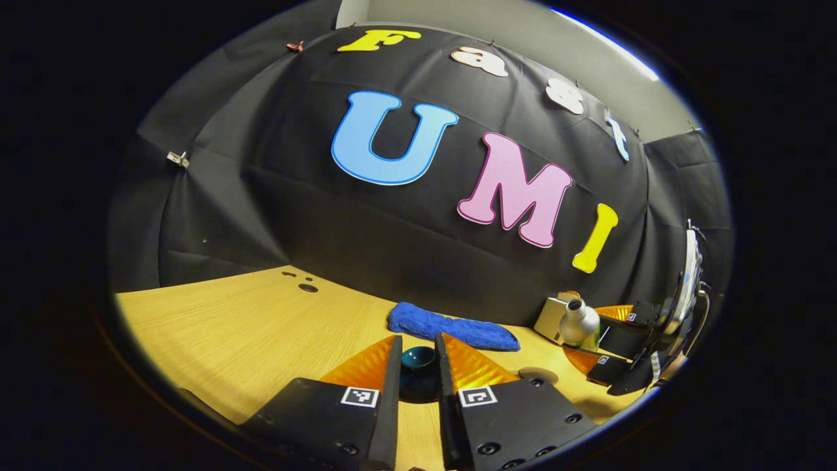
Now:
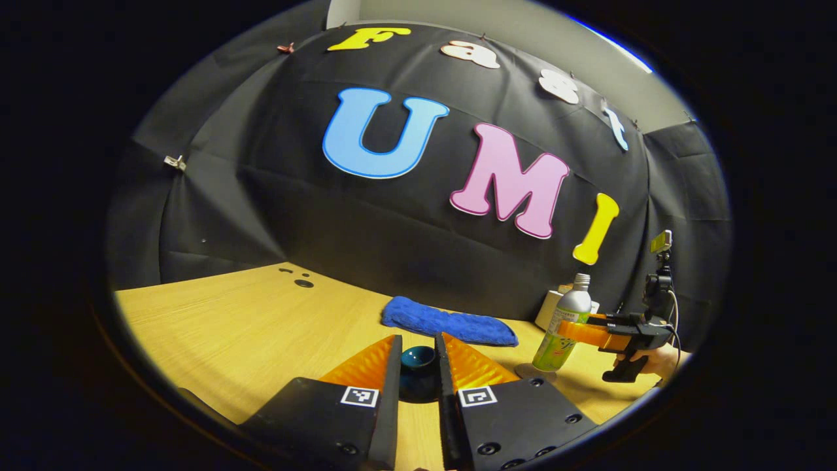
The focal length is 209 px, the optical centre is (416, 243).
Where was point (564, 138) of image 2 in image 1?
[568, 148]
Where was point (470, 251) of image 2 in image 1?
[474, 259]
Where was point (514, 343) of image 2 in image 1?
[516, 348]
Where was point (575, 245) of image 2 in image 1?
[574, 254]
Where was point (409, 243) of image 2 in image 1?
[414, 250]
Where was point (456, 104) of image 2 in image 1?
[464, 112]
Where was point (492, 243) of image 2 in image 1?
[496, 251]
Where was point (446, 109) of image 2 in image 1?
[455, 117]
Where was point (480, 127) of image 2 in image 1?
[488, 136]
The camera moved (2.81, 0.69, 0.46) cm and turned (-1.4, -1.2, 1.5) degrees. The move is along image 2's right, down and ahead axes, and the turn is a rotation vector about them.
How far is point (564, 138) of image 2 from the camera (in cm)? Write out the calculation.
In image 1: (568, 148)
Lens distortion: too large to triangulate
Estimated depth ≈ 55.1 cm
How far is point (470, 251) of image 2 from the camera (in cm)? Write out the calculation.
In image 1: (474, 259)
Lens distortion: small
Without the rotation = (474, 259) rotated by (1.4, 1.2, -1.5) degrees = (479, 252)
Shift in x = 479 − 470 = 9 px, too small to triangulate
Estimated depth ≈ 58.9 cm
